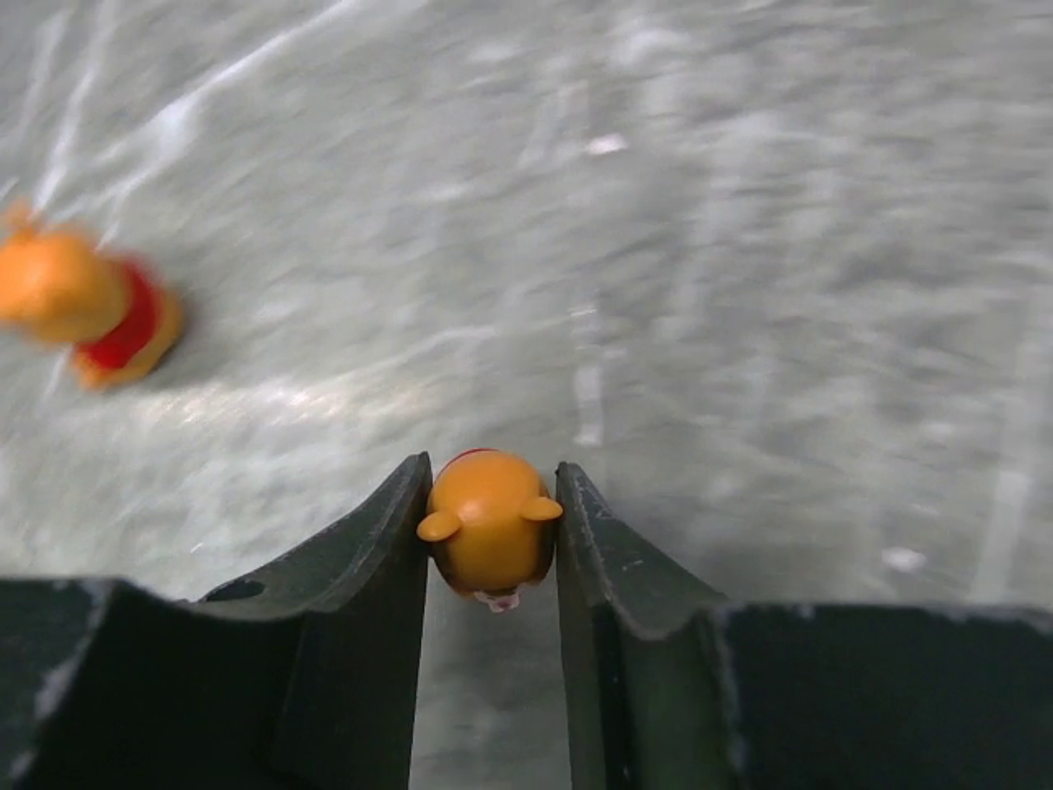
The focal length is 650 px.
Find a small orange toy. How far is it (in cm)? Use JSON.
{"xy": [71, 292], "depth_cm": 12.6}
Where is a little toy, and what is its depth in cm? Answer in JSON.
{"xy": [487, 527], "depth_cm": 10.2}
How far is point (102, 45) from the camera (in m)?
0.180
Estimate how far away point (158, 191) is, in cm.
17.5
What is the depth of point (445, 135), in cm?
18.3
